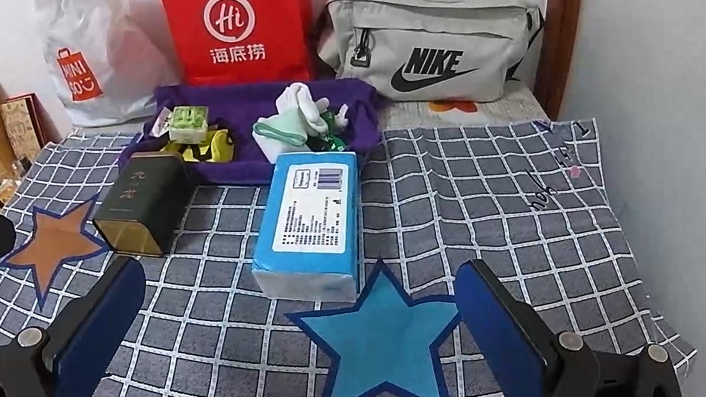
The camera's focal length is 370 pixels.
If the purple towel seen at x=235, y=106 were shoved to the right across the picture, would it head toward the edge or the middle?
the middle

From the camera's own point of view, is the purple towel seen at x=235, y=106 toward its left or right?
left

